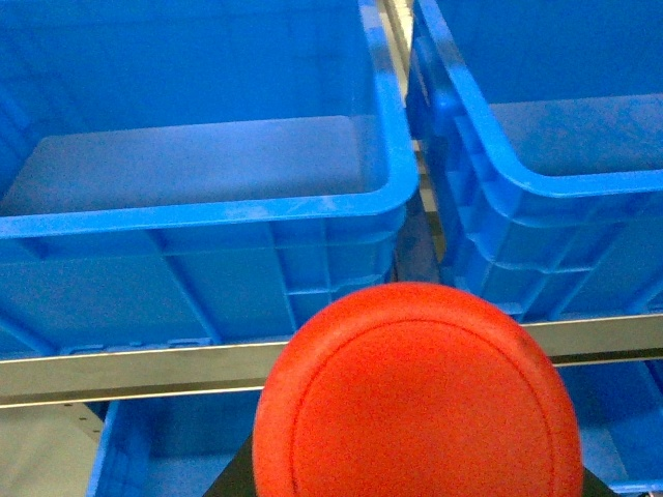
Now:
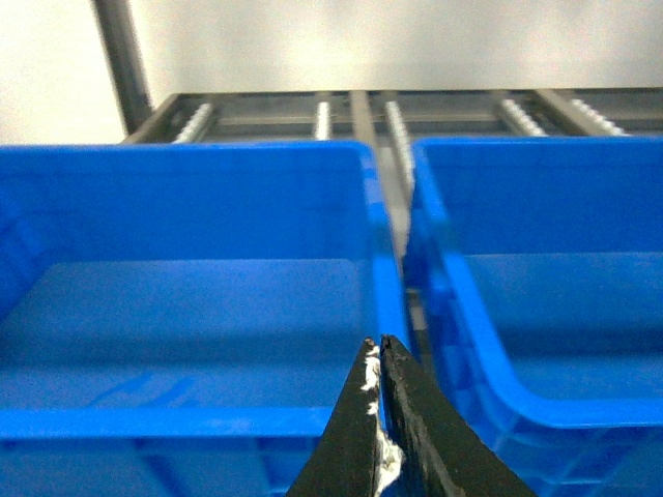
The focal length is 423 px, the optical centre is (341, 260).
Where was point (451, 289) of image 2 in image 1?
[455, 103]
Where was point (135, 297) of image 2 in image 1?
[133, 164]
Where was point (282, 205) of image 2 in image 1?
[273, 55]
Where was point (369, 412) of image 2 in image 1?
on the gripper
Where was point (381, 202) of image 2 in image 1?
[380, 26]
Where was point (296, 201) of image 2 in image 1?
[288, 49]
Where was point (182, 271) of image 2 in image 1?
[177, 137]
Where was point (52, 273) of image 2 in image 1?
[43, 146]
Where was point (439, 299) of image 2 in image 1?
[443, 117]
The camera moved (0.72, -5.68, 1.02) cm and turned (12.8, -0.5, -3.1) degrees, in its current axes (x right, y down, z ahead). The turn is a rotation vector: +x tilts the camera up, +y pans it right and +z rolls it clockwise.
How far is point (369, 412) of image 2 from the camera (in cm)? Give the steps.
Match in image 1: it moves with the camera, so can't triangulate
Depth ≈ 7.4 cm
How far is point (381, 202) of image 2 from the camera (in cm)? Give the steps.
Match in image 1: (380, 26)
Lens distortion: small
Corrected for the turn = (380, 26) rotated by (-12.8, 0.5, 3.1) degrees = (389, 140)
Shift in y = 140 − 202 = -62 px
Pixels from centre = 140 − 260 = -120 px
Depth = (focal length × move down − pixels from centre × move ahead) ÷ shift = (423 × (-5.68) − (-120) × 1.02) ÷ (-62) = (-2402.64 − (-122.4)) ÷ (-62) = -2280.24 ÷ (-62) = 36.8 cm
